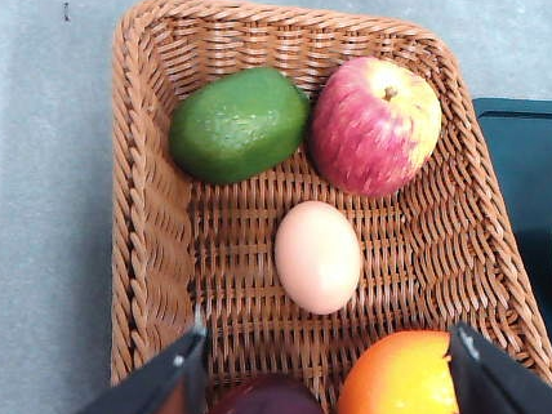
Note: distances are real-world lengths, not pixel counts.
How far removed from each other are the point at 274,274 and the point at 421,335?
90mm

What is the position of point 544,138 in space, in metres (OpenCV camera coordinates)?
(0.201, -0.051, 0.423)

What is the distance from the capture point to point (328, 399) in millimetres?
299

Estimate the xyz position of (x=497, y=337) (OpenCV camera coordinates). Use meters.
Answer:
(0.112, 0.066, 0.290)

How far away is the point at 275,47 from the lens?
13.65 inches

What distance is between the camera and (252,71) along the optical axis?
1.033ft

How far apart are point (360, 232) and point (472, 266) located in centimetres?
6.8

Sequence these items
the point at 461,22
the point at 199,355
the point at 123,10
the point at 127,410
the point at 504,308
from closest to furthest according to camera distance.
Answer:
the point at 127,410 < the point at 199,355 < the point at 504,308 < the point at 123,10 < the point at 461,22

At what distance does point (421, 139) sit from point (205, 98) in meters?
0.114

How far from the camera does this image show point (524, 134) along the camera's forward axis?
16.51 inches

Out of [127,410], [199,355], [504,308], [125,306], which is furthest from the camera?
[504,308]

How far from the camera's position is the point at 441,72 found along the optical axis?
352 millimetres

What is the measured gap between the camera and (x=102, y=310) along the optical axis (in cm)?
30.6

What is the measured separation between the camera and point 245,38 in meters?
0.340

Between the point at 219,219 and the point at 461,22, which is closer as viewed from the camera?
the point at 219,219

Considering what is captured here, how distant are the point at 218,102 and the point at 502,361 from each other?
0.727 feet

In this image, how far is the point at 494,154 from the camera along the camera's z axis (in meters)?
0.405

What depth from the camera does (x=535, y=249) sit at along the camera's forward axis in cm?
37.8

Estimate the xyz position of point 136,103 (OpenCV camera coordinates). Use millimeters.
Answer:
(-66, -49, 289)

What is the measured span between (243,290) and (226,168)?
0.214 feet

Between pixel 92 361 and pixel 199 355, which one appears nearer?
pixel 199 355

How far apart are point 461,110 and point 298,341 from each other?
0.530 ft

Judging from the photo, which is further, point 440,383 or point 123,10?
point 123,10
